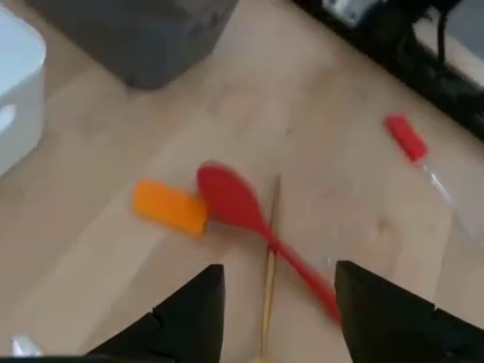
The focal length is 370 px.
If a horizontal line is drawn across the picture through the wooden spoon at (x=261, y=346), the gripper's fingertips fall above it.
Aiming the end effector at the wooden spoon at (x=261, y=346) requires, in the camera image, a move down.
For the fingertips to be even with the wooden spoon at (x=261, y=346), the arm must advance 12.2 cm.
